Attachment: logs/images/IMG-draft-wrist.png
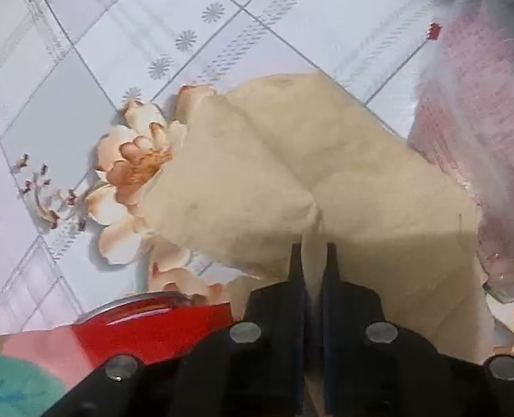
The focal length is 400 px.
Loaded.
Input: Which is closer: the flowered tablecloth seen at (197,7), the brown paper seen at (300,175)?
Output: brown paper
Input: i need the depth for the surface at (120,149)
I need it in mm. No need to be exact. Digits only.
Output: 230
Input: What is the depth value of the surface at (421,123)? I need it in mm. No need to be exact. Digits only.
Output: 175
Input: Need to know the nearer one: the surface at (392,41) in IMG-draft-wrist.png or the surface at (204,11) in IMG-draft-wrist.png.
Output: surface at (392,41) in IMG-draft-wrist.png
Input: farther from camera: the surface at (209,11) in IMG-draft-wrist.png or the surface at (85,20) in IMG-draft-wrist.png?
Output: surface at (85,20) in IMG-draft-wrist.png
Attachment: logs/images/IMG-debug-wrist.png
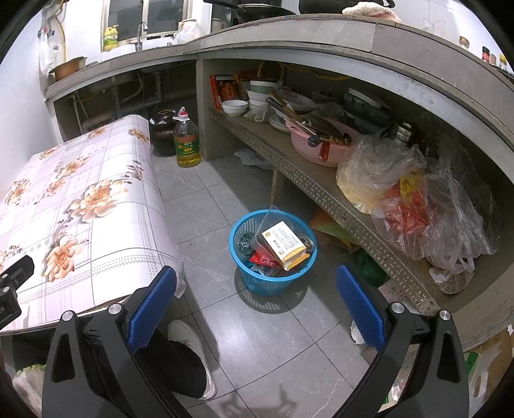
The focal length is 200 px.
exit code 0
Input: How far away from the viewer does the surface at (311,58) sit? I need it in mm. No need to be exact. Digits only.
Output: 311
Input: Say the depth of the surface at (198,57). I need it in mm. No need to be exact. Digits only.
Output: 806
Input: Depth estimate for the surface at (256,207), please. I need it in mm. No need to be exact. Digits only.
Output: 953
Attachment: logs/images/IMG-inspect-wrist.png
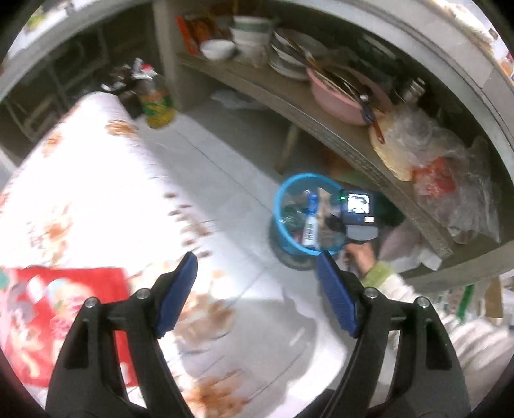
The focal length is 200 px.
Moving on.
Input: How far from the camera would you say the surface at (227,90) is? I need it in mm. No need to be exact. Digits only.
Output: 987
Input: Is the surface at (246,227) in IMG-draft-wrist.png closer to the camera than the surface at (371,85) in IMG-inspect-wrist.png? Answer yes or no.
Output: Yes.
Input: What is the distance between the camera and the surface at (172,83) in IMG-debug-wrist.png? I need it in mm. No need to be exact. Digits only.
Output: 1188
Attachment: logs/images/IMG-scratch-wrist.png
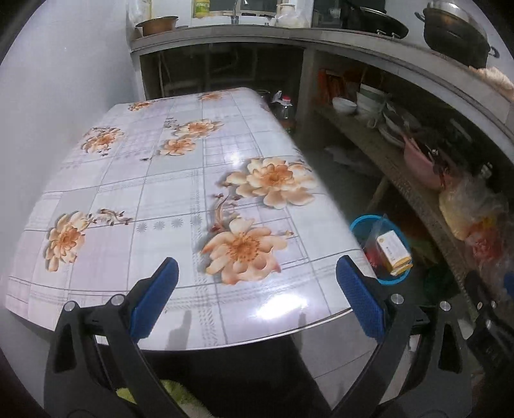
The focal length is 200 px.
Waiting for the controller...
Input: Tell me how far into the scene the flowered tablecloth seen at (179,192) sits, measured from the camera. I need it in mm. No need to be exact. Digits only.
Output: 261
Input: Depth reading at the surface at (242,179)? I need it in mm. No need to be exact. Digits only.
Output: 284
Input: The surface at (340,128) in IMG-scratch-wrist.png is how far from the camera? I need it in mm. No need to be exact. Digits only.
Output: 816
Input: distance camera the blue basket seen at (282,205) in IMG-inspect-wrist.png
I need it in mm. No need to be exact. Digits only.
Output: 557
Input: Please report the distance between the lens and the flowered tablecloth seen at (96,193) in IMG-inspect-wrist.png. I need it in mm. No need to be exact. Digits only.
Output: 219
